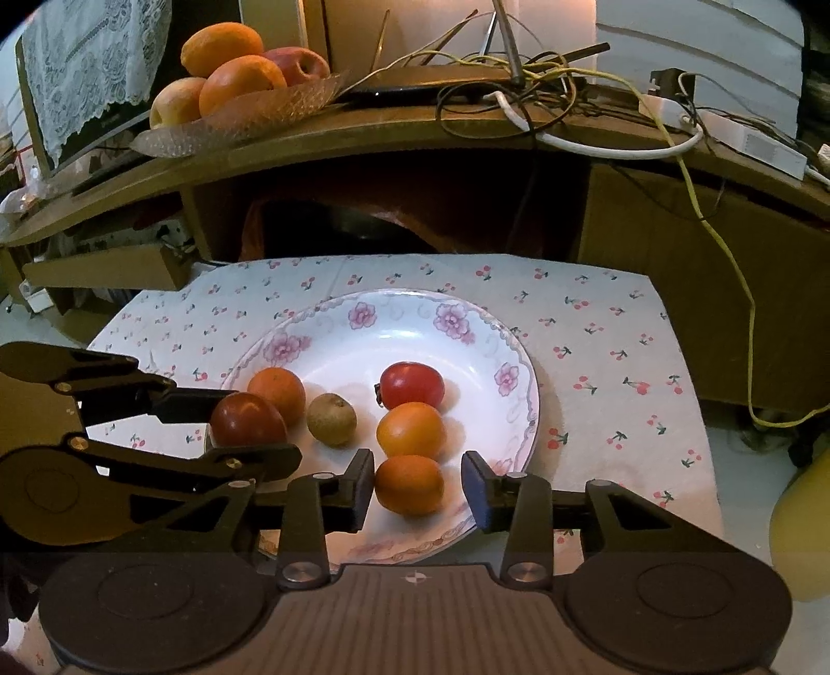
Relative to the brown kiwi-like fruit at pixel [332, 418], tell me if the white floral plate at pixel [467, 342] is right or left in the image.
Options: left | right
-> right
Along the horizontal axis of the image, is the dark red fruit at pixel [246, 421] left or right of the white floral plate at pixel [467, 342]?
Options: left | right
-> left
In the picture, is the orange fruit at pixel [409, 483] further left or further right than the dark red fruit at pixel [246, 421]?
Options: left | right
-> right
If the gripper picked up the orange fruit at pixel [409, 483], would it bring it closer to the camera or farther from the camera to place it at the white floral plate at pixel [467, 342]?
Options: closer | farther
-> farther
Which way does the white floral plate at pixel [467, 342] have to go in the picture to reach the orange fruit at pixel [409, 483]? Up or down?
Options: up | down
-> down
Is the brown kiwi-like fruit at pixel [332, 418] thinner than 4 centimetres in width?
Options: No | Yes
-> Yes
